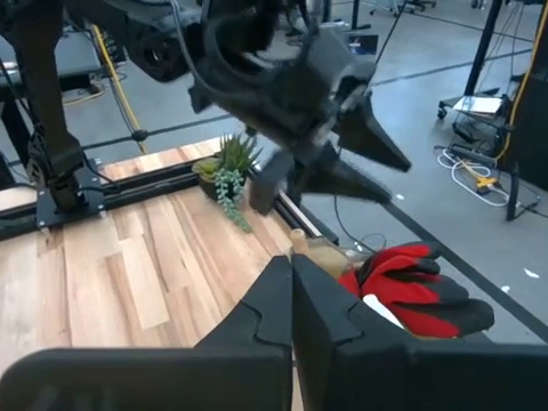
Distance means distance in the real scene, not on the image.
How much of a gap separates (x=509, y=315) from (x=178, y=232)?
4.856 feet

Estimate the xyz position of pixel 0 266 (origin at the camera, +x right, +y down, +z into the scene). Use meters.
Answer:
(-0.473, 0.106, 0.606)

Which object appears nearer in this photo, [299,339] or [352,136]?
[299,339]

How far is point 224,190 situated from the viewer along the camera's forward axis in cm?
69.6

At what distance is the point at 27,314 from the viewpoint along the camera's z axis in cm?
53.0

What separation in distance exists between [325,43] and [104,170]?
2.293 feet

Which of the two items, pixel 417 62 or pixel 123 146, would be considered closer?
pixel 123 146

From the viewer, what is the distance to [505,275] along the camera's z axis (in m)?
1.715

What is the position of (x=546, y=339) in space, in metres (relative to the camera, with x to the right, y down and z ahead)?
(1.042, 0.515, 1.461)

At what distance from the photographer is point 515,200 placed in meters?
1.979

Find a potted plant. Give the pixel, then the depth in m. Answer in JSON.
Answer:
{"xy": [227, 171], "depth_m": 0.699}

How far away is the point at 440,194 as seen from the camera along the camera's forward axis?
2208mm

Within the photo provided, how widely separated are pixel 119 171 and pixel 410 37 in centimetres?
497.9

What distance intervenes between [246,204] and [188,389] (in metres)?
0.704

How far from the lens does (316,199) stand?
86.57 inches

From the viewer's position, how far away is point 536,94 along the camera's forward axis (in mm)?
2013

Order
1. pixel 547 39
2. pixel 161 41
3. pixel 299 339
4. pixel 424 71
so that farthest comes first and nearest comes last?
pixel 424 71, pixel 547 39, pixel 161 41, pixel 299 339

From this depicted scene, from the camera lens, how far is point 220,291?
1.861 ft
